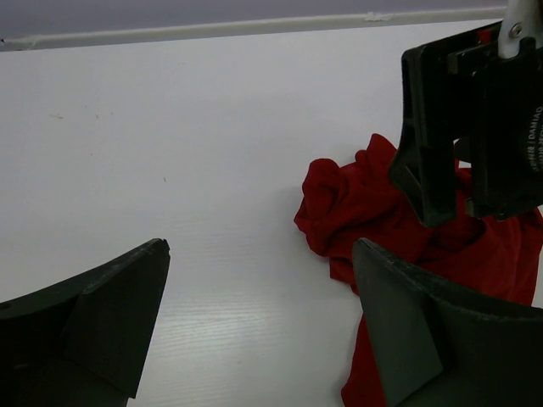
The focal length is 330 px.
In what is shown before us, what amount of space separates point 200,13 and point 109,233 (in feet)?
1.198

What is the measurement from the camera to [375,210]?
0.307m

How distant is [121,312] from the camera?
4.11 inches

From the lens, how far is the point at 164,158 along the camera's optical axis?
0.422m

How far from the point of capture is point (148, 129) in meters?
0.440

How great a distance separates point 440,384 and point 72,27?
2.141 ft

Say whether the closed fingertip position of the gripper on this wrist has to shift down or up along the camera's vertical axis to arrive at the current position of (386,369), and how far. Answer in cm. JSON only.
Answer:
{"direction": "down", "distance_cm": 3.7}

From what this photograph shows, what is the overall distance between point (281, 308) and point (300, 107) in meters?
0.265

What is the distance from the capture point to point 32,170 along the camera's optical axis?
417 mm

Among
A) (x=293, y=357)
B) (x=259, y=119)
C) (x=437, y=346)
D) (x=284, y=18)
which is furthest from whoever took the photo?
(x=284, y=18)

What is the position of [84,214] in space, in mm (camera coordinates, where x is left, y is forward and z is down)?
(226, 393, 7)

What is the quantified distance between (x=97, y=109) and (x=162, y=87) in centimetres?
9.3

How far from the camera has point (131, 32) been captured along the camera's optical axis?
0.522 meters

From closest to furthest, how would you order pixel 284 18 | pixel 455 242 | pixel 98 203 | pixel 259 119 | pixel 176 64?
pixel 455 242 → pixel 98 203 → pixel 259 119 → pixel 176 64 → pixel 284 18

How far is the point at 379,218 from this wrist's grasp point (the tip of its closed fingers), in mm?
194

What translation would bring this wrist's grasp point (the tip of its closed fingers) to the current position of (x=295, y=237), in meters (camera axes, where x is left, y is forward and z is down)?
(-0.031, 0.228, 0.017)

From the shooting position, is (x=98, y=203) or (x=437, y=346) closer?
(x=437, y=346)

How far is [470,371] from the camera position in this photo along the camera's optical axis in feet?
0.207

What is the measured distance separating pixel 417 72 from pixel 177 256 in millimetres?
301

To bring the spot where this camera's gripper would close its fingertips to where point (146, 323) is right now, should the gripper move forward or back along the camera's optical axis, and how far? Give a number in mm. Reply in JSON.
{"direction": "back", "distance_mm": 25}

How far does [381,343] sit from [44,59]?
0.602 metres

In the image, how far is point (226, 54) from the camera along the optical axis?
491 mm

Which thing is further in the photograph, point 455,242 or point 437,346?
point 455,242

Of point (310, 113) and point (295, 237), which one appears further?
point (310, 113)

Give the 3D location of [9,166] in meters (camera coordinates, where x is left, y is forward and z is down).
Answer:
(0.338, 0.420, -0.053)

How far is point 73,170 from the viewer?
41.7cm

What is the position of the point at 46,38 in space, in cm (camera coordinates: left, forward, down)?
(36.0, 52.0, -26.9)
